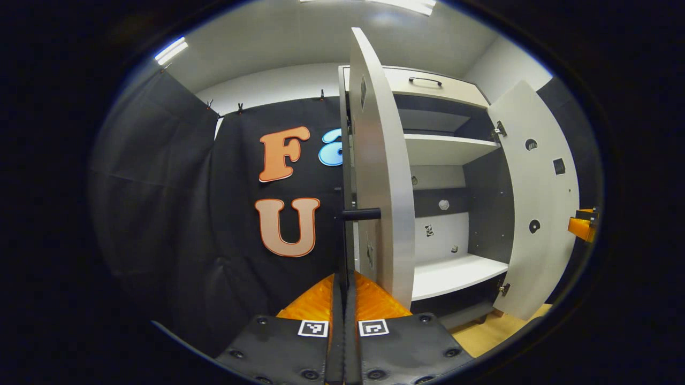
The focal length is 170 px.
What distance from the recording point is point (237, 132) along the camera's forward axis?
216mm

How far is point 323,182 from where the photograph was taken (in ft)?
0.695

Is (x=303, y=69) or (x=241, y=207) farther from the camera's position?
(x=303, y=69)

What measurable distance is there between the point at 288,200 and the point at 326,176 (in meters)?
0.060

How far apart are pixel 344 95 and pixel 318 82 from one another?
0.128m

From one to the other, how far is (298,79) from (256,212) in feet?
0.861

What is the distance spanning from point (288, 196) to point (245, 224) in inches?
3.12

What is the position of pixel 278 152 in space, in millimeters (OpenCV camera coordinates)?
(-85, -65, 214)

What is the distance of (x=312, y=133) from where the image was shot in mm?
216

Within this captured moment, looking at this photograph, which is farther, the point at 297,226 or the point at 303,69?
the point at 303,69

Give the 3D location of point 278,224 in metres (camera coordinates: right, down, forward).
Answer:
(-0.081, 0.043, 0.208)

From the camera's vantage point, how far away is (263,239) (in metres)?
0.207

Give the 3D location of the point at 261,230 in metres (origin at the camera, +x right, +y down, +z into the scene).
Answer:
(-0.107, 0.054, 0.207)

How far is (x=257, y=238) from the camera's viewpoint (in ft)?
0.681

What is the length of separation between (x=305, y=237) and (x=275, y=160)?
0.399 ft

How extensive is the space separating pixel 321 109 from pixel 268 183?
0.140 metres

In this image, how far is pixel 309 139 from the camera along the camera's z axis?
216 millimetres

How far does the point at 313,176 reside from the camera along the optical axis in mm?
213

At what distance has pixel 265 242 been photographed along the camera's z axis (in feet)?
0.679

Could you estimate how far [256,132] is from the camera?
8.54 inches
